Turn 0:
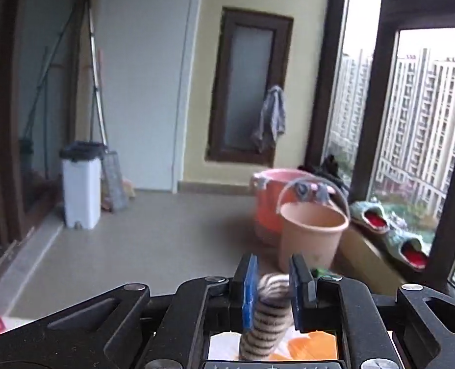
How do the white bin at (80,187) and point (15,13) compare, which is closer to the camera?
point (15,13)
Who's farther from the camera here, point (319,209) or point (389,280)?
point (319,209)
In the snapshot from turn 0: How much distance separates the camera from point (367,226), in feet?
4.9
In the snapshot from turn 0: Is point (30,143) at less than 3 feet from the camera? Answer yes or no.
no
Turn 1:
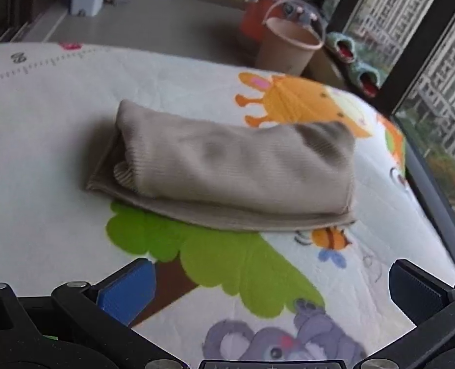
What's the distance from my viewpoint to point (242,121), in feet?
1.9
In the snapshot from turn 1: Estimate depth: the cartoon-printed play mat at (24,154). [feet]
1.3
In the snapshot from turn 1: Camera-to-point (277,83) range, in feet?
2.2
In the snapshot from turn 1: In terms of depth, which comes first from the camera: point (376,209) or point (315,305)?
point (315,305)
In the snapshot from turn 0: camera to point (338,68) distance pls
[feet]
7.1
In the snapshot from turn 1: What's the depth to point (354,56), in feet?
5.6
